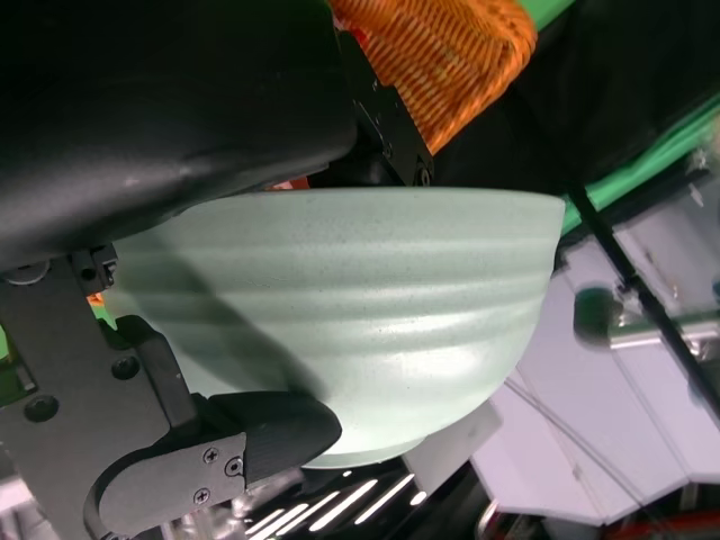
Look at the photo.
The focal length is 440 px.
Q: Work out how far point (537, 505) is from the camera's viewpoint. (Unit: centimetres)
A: 204.9 centimeters.
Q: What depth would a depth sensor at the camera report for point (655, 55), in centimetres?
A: 61.8 centimeters.
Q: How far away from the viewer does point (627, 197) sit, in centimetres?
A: 92.3 centimeters.
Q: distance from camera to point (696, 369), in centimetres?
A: 61.3 centimeters.
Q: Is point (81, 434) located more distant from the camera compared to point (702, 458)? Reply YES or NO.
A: NO.
